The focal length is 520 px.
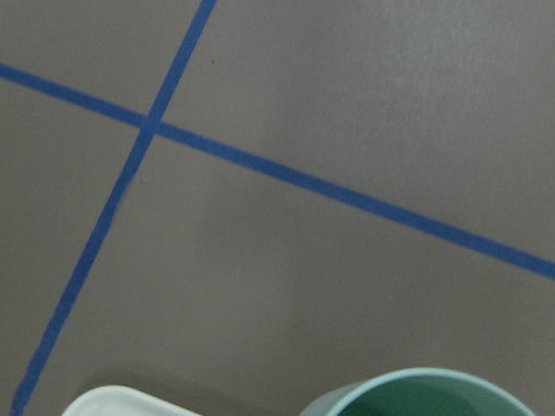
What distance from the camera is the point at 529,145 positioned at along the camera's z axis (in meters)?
0.334

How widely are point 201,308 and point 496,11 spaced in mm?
273

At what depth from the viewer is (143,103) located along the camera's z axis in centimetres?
34.2

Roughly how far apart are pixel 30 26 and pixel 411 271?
30.7 cm

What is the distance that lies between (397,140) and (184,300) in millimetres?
169

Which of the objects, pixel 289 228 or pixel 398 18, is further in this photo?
pixel 398 18

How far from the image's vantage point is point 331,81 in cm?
34.3

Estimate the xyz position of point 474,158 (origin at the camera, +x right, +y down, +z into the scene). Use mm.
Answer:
(124, -31, 333)

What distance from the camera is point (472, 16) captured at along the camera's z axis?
35.0 centimetres

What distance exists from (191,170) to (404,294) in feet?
0.505

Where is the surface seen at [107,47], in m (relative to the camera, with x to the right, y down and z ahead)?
(-0.117, -0.111, 0.350)

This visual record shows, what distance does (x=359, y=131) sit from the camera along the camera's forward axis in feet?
1.105

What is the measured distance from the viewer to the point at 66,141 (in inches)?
13.31

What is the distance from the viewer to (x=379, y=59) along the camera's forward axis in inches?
13.61

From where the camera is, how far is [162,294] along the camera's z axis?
319 millimetres

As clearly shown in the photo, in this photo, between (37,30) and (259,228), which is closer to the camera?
(259,228)

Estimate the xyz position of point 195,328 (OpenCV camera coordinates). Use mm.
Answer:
(-51, 74, 316)

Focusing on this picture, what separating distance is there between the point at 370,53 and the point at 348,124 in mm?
52

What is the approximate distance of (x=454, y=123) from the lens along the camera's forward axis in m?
0.337

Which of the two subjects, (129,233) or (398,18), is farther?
(398,18)

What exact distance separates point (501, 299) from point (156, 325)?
210 mm
